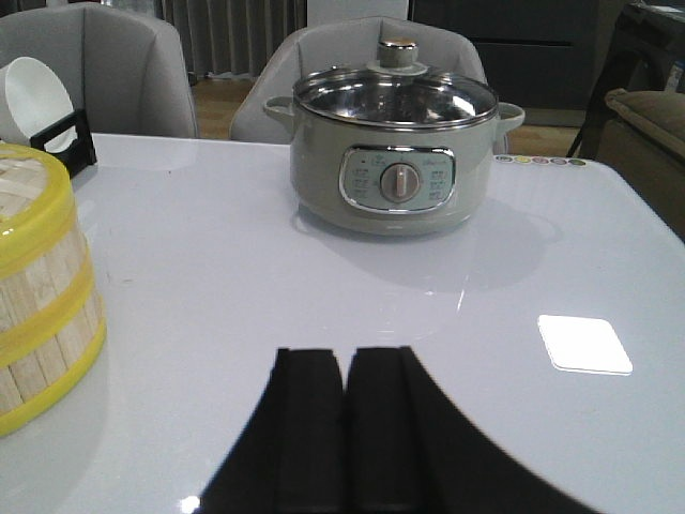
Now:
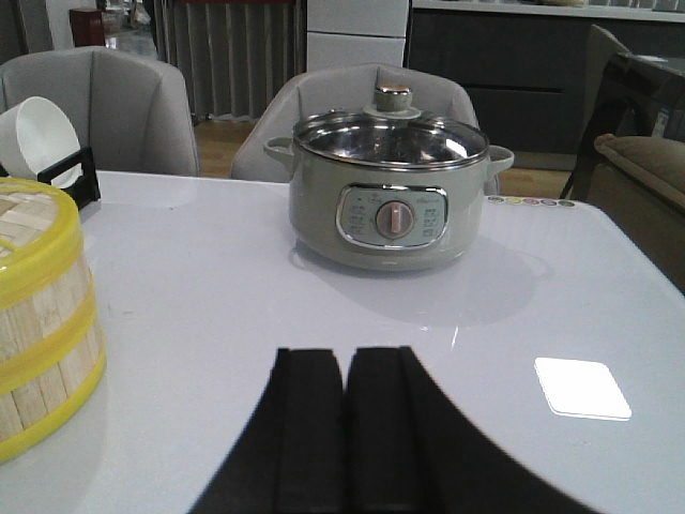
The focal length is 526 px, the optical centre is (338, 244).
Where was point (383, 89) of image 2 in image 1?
[387, 43]
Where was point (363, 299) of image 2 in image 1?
[367, 264]
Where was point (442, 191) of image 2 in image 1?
[449, 151]
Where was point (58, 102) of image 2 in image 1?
[49, 62]
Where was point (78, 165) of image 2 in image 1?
[72, 128]
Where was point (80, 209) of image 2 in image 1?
[75, 174]
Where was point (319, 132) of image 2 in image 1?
[320, 90]
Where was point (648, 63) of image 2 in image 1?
[661, 14]
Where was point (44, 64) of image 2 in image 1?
[34, 22]
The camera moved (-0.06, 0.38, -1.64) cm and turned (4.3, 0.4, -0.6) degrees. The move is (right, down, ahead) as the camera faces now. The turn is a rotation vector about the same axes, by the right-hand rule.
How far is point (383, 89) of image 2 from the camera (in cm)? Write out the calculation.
Same point in image 1: (387, 43)
Lens distortion: small
Corrected for the turn = (387, 43) rotated by (-4.3, -0.4, 0.6) degrees = (384, 88)
Parallax in x = 384 − 383 = 1 px, too small to triangulate
Estimated depth ≈ 62.1 cm
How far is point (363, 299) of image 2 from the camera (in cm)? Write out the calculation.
Same point in image 1: (367, 264)
Lens distortion: small
Corrected for the turn = (367, 264) rotated by (-4.3, -0.4, 0.6) degrees = (363, 304)
Parallax in y = 304 − 299 = 5 px, too small to triangulate
Estimated depth ≈ 57.8 cm
